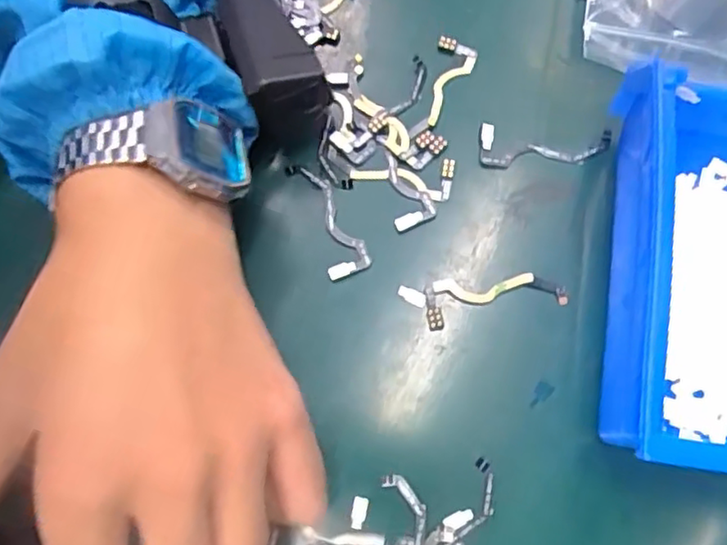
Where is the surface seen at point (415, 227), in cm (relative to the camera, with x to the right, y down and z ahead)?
(2.1, -1.8, 25.7)

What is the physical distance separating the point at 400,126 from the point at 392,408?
0.116 m

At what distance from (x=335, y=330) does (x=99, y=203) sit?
0.097m

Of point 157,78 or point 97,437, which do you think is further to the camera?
point 157,78

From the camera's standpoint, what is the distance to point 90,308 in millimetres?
187

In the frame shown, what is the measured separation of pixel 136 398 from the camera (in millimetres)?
176

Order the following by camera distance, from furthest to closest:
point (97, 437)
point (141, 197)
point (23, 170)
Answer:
point (23, 170) > point (141, 197) > point (97, 437)

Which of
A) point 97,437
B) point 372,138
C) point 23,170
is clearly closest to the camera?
point 97,437

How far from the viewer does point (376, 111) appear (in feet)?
0.895

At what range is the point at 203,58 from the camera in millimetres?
220

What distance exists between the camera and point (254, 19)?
247mm

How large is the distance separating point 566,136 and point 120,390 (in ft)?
0.641

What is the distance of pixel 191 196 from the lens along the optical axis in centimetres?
21.1

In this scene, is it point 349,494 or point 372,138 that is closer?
point 349,494

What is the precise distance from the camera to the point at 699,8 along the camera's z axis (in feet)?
0.921

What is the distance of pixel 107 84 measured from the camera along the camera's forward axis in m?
0.208

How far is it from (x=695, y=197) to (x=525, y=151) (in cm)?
6.8

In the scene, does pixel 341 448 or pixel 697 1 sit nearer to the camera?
pixel 341 448

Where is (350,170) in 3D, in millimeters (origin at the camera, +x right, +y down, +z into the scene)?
(-5, -42, 267)

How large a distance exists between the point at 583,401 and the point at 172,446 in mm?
146

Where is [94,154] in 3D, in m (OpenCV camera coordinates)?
(-0.086, -0.038, 0.205)

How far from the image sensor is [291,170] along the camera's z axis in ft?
0.883

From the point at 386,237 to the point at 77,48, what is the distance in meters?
0.127
